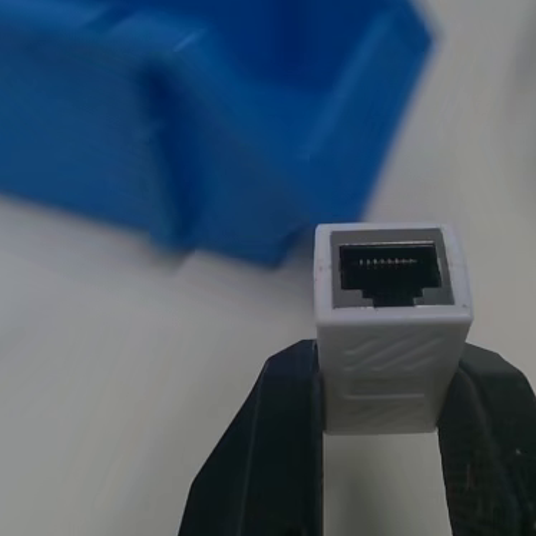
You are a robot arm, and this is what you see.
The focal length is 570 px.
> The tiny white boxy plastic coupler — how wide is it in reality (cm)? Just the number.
2.1
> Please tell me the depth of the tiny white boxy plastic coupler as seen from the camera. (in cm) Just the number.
7.7
